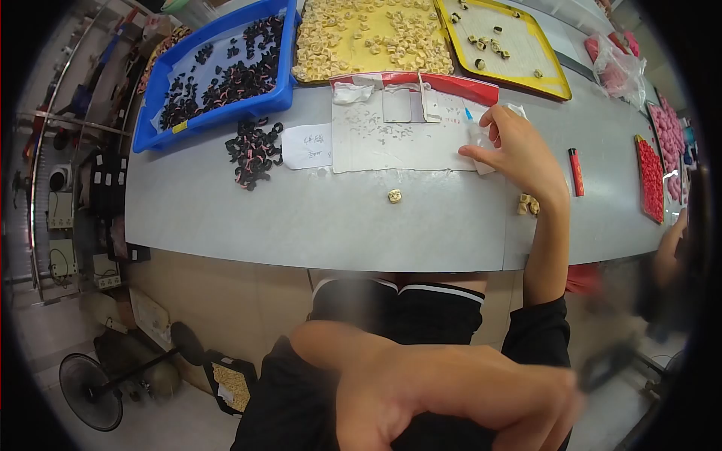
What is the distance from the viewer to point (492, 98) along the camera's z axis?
0.24 m

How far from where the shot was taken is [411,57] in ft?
0.89

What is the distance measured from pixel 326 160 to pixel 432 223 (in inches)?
6.28

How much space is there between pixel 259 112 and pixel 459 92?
0.927 feet

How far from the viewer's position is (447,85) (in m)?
0.25

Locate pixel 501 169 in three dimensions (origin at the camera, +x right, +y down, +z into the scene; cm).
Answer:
(15.7, -5.6, 20.4)

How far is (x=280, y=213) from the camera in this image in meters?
0.31

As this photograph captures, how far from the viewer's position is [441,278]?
1.413 feet

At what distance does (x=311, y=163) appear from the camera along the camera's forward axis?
0.30 metres

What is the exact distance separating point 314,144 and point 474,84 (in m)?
0.24

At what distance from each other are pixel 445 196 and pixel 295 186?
198mm

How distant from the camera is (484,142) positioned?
249mm

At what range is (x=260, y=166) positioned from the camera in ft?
0.99

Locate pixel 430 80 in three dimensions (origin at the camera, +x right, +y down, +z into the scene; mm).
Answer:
(101, -185, 248)

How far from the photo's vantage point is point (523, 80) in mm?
242

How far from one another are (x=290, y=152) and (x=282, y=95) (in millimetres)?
79

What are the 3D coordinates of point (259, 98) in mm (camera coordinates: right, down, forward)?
(-118, -156, 246)
